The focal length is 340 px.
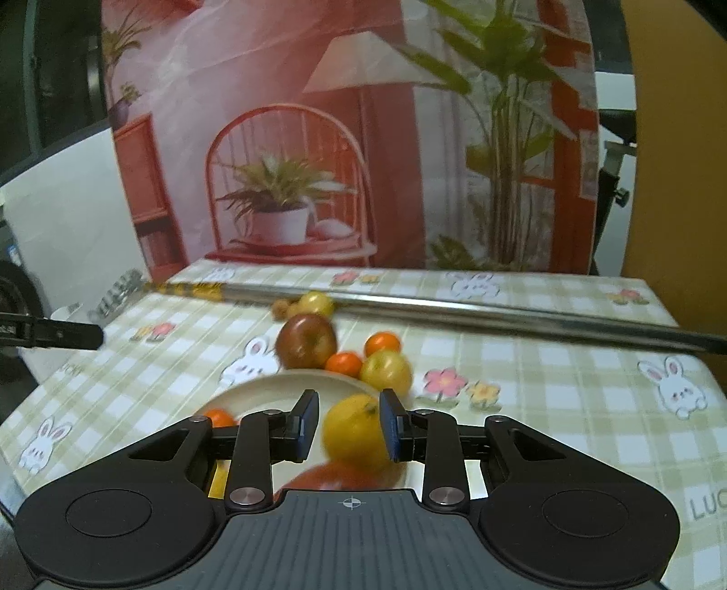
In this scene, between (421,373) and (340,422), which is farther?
(421,373)

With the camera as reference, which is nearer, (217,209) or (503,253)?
(503,253)

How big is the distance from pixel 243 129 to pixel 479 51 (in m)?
0.540

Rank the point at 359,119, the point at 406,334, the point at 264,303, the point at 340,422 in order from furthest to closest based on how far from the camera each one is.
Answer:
1. the point at 359,119
2. the point at 264,303
3. the point at 406,334
4. the point at 340,422

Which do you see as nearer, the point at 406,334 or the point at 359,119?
the point at 406,334

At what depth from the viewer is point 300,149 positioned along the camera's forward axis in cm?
67.8

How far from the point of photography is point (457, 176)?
2.080ft

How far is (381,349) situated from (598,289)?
37.6 cm

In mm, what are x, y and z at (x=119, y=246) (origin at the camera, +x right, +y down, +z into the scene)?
(-981, -305, 1189)

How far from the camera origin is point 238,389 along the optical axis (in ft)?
1.021

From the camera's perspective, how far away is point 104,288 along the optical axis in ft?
4.026

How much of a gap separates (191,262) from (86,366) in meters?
0.556

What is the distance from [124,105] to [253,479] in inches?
42.89

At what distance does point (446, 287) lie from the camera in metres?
0.489

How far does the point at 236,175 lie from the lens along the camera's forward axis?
2.431ft

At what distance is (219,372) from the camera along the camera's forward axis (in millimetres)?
377

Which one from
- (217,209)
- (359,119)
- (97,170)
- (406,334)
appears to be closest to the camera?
(406,334)

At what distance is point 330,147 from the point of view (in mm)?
661

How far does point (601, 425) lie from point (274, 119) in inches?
30.82

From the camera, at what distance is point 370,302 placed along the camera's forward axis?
0.427 meters

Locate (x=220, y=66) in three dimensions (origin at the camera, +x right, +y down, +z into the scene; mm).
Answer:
(-303, -589, 590)

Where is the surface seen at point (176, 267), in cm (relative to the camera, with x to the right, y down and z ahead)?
(-52.7, -15.3, 93.4)

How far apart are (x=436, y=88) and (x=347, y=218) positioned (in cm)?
35.4
